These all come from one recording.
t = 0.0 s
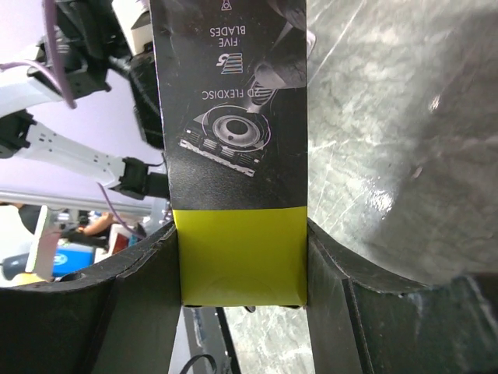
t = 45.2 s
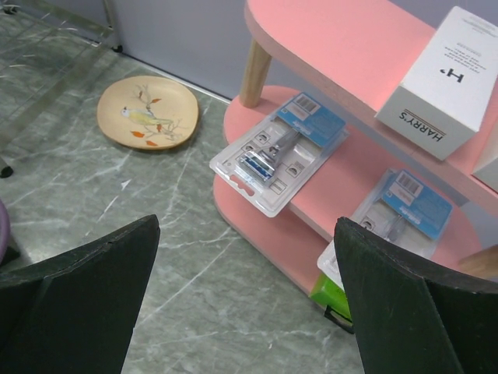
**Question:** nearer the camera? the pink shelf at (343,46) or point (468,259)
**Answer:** the pink shelf at (343,46)

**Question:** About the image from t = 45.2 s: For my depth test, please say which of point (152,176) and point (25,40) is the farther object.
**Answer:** point (25,40)

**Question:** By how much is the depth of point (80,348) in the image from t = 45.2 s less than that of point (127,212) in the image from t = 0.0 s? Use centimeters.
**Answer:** 95.9 cm

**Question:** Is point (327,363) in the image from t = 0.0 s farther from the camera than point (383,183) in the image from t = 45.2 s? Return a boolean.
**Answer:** false

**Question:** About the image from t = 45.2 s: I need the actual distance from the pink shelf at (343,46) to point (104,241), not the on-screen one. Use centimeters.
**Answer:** approximately 24.8 cm

